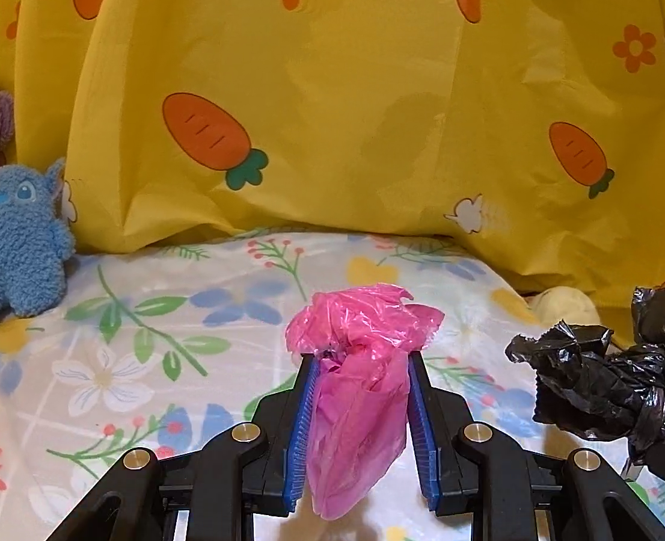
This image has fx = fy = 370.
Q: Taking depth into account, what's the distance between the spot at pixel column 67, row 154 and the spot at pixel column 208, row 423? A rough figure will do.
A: They're about 14 inches apart.
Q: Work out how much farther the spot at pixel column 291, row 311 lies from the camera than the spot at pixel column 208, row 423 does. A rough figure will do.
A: That's about 5 inches.
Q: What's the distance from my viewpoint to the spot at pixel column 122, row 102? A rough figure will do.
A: Roughly 12 inches from the viewpoint.
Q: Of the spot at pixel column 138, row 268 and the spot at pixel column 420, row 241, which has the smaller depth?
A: The spot at pixel column 138, row 268 is in front.
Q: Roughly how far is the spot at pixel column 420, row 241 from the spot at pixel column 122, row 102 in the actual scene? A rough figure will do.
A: Around 17 inches, point to point.
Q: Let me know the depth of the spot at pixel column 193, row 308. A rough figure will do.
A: Close to 14 inches.
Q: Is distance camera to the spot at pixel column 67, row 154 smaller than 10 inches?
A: no
